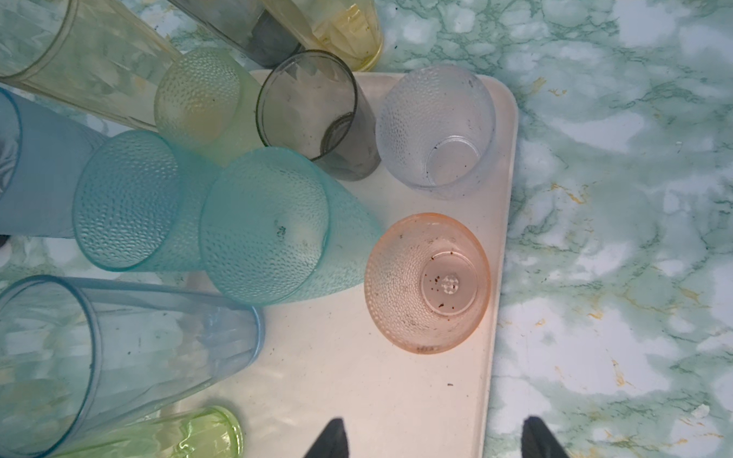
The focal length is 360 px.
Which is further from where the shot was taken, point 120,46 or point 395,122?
point 120,46

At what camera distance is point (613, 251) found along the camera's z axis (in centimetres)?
23.2

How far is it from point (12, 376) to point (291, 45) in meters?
0.279

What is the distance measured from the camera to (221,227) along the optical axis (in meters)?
0.215

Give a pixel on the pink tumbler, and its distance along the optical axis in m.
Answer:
[427,283], 0.274 m

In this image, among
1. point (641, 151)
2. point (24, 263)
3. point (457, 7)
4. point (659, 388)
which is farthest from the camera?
point (24, 263)

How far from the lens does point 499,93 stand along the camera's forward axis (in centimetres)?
26.9

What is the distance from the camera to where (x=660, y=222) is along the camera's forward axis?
22.2cm

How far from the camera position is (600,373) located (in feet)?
0.739

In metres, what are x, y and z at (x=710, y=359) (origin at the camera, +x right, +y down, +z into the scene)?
(0.224, 0.080, 0.201)

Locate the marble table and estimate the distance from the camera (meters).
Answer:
[699, 196], 0.215 meters

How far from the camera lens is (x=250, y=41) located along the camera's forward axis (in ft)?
1.047

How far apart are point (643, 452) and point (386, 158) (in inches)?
9.64

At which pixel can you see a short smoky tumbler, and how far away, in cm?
(315,111), 30.7 cm

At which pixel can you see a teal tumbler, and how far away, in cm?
(272,229), 20.5 cm

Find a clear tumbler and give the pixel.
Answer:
[438,131]

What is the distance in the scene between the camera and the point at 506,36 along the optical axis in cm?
28.4

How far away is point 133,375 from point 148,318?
0.096 feet

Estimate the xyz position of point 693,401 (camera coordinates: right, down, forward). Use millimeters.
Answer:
(212, 106, 202)

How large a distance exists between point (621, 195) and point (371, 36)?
22.5cm

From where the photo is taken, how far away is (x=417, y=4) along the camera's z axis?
12.59 inches

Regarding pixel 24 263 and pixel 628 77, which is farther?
pixel 24 263
